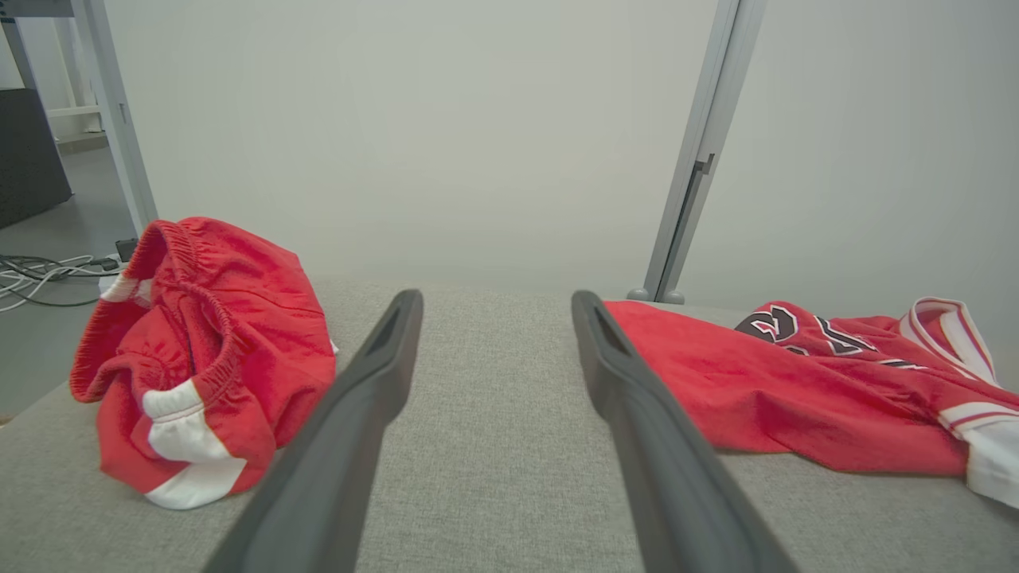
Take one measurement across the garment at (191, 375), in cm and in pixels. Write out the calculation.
Actual size ≈ 16.6 cm
Edge pixels: (121, 480), (278, 247)
Size in pixels = sqrt((278 - 121)^2 + (480 - 247)^2) = 281 px
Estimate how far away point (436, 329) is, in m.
0.37
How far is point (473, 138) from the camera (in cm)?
65.8
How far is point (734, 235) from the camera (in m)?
0.70
